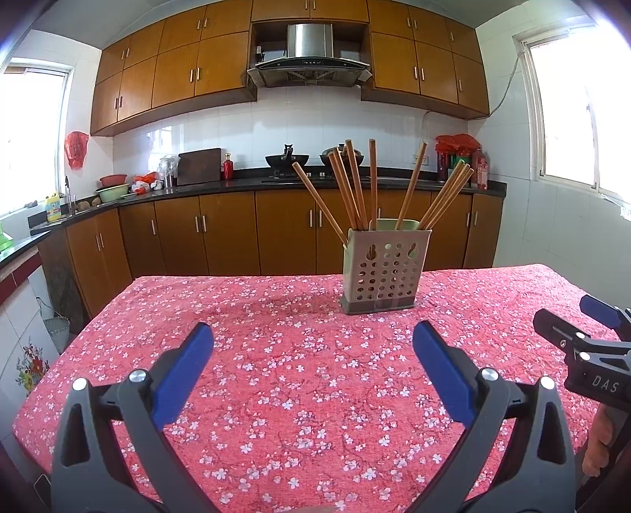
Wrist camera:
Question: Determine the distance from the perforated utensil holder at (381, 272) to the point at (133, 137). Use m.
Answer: 2.62

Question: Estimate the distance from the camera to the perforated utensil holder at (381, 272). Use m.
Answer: 0.36

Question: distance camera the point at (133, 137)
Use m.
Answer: 1.69

